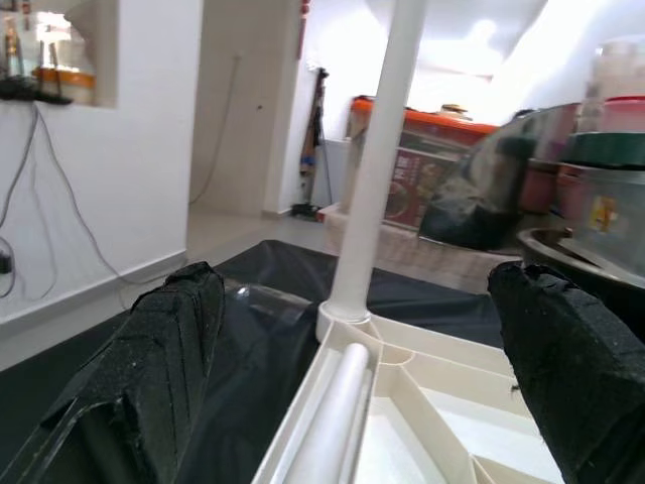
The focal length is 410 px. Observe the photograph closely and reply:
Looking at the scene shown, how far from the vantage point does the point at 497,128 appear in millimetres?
916

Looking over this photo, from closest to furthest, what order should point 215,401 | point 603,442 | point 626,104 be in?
point 603,442 → point 215,401 → point 626,104

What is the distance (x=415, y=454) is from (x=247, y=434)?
0.404 ft

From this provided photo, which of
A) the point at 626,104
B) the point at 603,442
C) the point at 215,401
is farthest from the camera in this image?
the point at 626,104

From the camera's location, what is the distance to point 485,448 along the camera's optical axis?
312 mm

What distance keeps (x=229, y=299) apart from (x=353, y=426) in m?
0.24

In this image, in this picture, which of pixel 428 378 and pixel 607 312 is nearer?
pixel 607 312

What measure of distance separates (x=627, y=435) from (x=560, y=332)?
0.02m

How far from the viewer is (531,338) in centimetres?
8.4

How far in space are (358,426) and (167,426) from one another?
25.6 centimetres

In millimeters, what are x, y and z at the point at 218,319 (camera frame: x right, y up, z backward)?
(-25, -19, -97)

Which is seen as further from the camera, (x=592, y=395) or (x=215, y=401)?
(x=215, y=401)

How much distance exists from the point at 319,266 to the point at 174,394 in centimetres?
57.3

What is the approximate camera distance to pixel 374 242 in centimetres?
40.9

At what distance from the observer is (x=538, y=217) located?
989mm

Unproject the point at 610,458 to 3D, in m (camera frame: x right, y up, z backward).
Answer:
(0.044, -0.034, -0.064)

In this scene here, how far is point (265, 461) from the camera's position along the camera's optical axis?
228 millimetres

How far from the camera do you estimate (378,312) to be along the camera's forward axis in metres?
0.53

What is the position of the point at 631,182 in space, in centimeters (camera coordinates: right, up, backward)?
(44.0, 7.9, -58.8)

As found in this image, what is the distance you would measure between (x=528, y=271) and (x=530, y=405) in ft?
0.09

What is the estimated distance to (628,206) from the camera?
0.60 meters

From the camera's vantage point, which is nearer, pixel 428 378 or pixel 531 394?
pixel 531 394

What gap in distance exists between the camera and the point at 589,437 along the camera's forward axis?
0.07 metres
